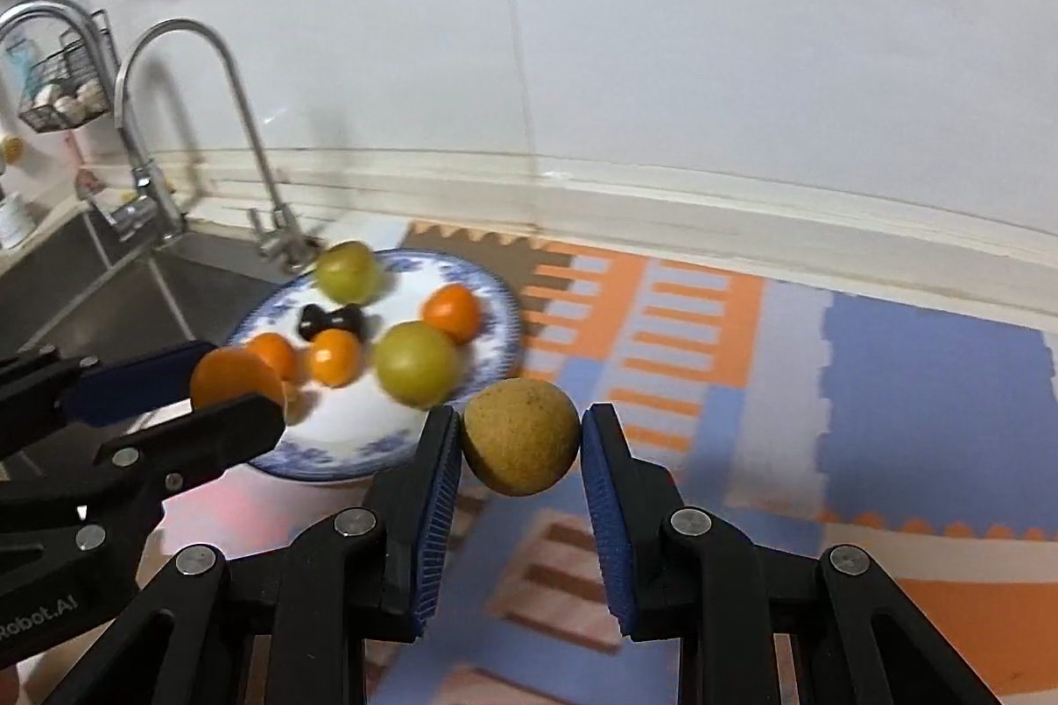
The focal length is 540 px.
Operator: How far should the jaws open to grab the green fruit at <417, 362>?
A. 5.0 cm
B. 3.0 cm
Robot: A
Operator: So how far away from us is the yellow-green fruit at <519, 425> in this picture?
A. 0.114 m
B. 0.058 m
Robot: A
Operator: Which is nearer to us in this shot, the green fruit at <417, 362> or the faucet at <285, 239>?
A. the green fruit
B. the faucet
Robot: A
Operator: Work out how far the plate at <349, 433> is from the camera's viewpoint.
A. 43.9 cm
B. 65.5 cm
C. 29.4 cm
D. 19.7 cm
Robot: C
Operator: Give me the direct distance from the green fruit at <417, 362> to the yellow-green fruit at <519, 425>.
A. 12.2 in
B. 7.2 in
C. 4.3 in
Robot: B
